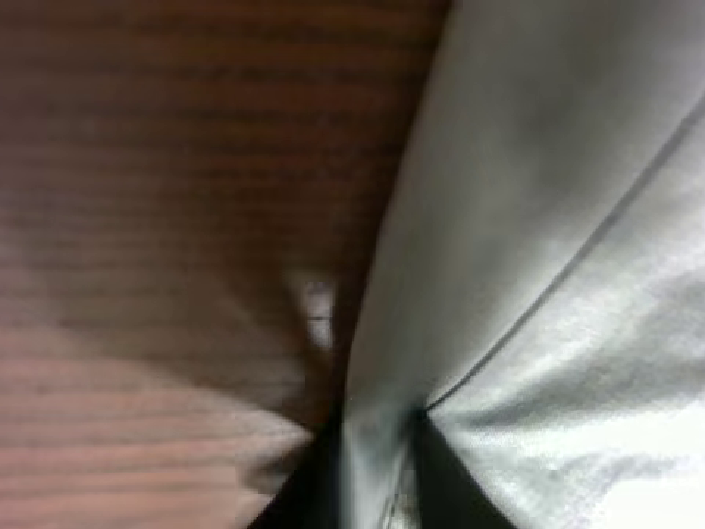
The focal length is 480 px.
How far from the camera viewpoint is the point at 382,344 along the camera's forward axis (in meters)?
0.084

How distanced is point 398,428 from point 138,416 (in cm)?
4.8

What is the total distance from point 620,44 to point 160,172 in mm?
64

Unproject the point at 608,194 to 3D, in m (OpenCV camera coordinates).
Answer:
(0.041, -0.011, 0.074)

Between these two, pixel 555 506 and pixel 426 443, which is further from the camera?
pixel 555 506

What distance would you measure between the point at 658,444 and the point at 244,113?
117 millimetres

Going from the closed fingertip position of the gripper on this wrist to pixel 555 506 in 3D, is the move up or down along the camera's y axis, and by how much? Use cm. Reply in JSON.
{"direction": "down", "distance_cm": 2.8}

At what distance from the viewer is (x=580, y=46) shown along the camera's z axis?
62mm

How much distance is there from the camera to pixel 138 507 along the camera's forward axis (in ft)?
0.330

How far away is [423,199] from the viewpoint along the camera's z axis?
2.77 inches

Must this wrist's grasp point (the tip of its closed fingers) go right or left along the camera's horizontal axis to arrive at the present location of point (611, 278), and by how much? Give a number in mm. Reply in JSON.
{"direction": "right", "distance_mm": 41}

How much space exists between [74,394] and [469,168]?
0.075 meters

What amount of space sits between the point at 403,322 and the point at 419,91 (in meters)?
0.038

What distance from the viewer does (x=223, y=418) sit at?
89 mm

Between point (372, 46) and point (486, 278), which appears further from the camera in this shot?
point (486, 278)

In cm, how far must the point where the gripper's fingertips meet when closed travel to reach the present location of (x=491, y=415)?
2.4

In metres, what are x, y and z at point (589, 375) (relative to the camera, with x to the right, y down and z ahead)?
(0.048, 0.022, 0.094)

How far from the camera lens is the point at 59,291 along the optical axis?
0.072 m

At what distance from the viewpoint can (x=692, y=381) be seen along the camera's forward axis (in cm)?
9.8

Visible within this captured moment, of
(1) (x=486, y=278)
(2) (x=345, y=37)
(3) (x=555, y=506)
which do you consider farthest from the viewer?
(3) (x=555, y=506)

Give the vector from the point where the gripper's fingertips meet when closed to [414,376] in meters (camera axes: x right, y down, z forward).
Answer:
(0.007, -0.013, -0.006)

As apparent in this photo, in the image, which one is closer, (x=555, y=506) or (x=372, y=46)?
(x=372, y=46)

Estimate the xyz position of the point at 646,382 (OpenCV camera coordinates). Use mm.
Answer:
(62, 25, 97)

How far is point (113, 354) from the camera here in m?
0.079

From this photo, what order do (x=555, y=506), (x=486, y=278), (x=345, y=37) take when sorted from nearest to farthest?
(x=345, y=37) < (x=486, y=278) < (x=555, y=506)

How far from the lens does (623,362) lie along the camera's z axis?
0.305 ft
